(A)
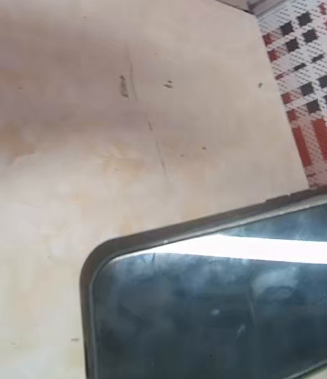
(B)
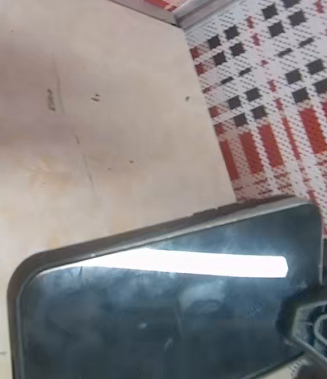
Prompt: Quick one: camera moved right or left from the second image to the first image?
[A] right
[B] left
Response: [B] left

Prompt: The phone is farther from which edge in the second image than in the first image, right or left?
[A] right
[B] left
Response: [A] right

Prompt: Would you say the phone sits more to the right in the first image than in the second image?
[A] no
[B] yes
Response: [B] yes

